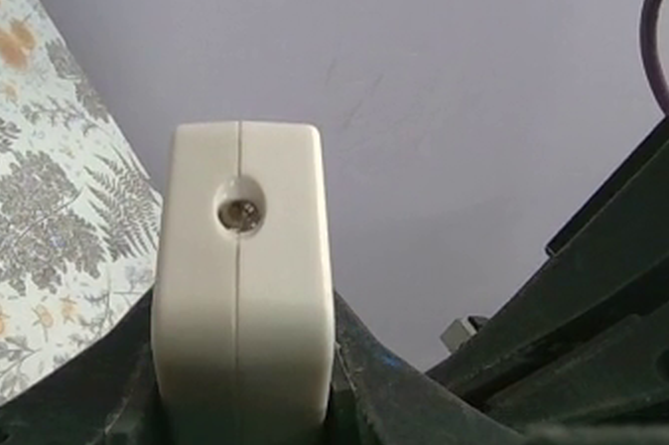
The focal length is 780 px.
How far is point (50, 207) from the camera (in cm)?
56.0
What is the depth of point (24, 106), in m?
0.601
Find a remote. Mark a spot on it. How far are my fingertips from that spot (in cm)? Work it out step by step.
Where the fingertips would meet: pixel (249, 292), depth ≈ 14.9 cm
Remote: pixel (243, 312), depth ≈ 7.9 cm
Forward = object depth - fingertip depth = 7.9 - 14.9 = -7.0 cm
Right of the fingertips ≈ 0.0 cm
Down from the fingertips ≈ -0.6 cm
Total distance = √(forward² + right² + down²) = √((-7.0)² + 0.0² + (-0.6)²) = 7.0 cm
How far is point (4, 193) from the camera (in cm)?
51.6
